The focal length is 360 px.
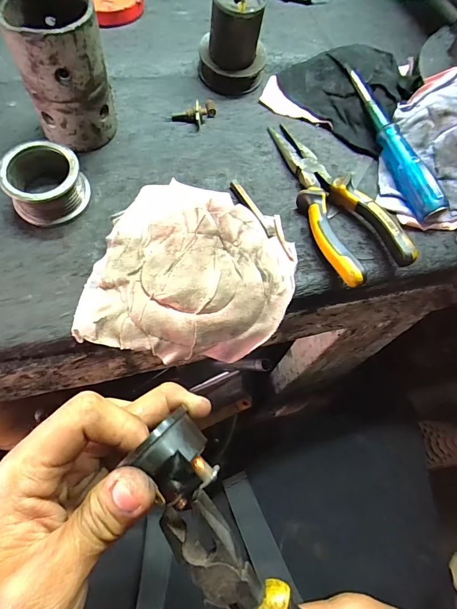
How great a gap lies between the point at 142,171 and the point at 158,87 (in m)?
0.117

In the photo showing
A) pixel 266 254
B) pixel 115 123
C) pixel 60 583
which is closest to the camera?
pixel 60 583

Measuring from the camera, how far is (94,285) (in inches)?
11.11

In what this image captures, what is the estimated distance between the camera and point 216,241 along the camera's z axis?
299 mm

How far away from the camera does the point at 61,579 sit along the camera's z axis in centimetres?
14.4

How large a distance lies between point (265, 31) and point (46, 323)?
435 millimetres

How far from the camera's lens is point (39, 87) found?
0.909ft

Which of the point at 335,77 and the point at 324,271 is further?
the point at 335,77

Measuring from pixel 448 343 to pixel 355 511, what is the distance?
824 millimetres

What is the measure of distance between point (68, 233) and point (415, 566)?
498mm

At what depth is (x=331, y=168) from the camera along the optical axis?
0.358m

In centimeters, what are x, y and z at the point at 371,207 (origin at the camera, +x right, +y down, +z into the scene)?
(12.3, -8.3, 30.6)

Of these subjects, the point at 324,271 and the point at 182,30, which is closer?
the point at 324,271

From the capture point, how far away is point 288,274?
0.291 meters

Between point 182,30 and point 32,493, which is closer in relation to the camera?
point 32,493

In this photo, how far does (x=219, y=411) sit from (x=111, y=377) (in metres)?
0.347

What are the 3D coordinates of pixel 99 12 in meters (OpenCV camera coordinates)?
(-0.147, -0.333, 0.406)

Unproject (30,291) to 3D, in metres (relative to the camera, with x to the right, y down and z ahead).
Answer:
(-0.155, -0.010, 0.279)

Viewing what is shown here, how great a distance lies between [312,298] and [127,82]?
0.304 meters

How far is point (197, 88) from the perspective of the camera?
39.2 cm

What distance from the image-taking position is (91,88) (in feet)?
0.946

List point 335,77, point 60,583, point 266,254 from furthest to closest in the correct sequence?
point 335,77
point 266,254
point 60,583

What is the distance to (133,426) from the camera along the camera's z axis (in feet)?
0.583
